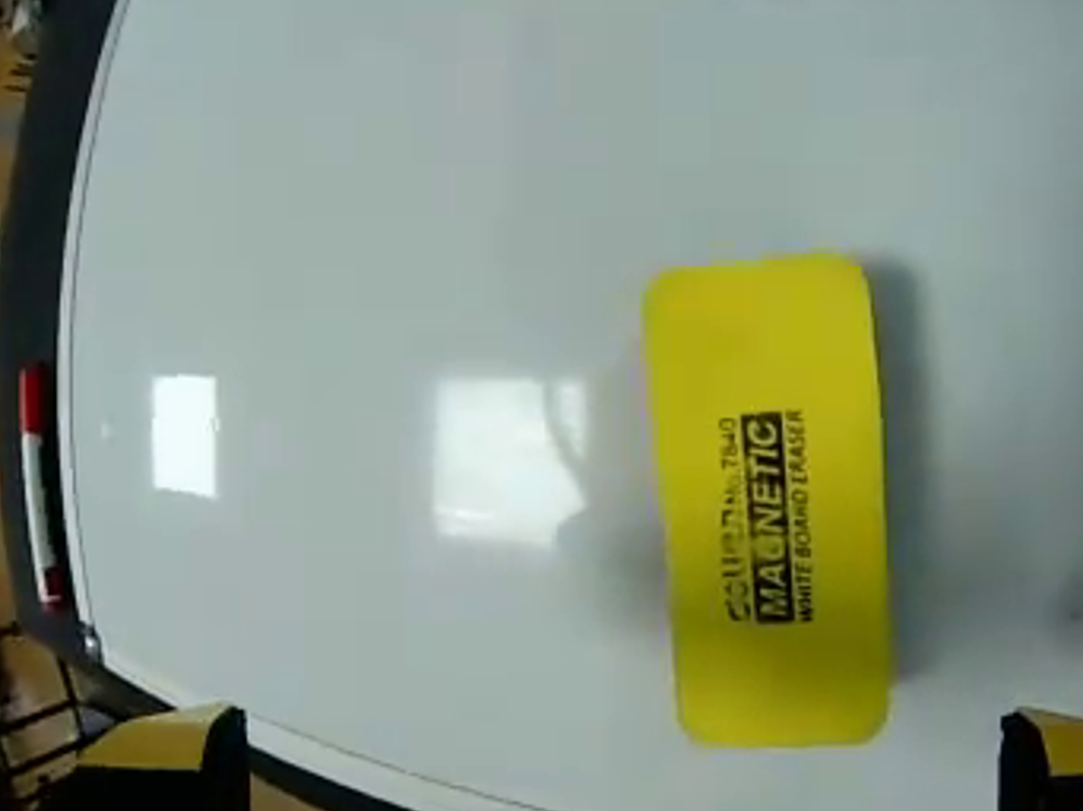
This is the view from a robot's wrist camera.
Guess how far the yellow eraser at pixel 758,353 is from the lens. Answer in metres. 0.135
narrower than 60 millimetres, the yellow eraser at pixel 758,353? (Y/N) Y.
